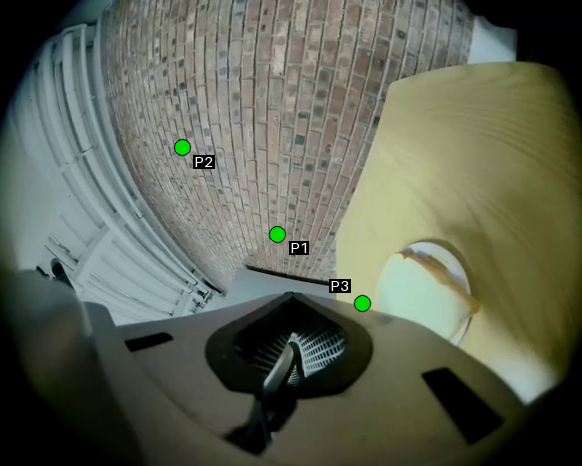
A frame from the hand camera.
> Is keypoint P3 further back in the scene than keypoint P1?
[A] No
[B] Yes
[A] No
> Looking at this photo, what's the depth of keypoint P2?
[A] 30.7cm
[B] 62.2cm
[B] 62.2cm
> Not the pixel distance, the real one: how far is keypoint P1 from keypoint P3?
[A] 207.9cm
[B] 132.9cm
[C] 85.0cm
[C] 85.0cm
